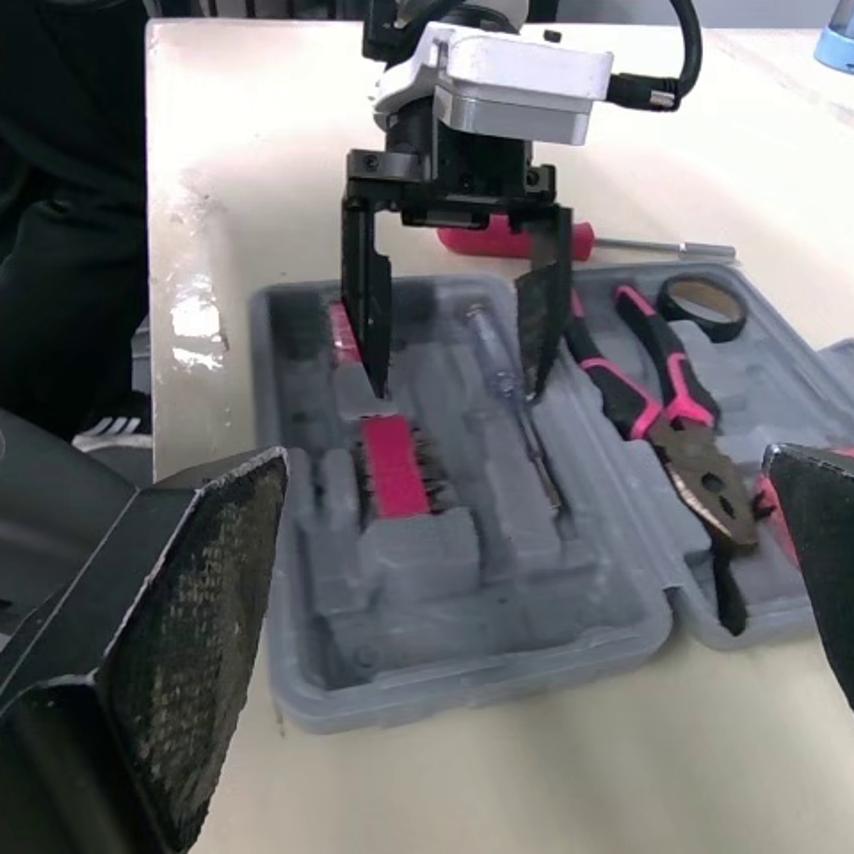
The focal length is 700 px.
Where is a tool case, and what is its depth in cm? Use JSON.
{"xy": [490, 600], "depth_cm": 21.6}
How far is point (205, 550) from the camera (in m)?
0.070
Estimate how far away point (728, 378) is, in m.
0.295
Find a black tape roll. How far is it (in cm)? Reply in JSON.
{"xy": [703, 301], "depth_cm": 33.9}
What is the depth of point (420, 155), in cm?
23.7
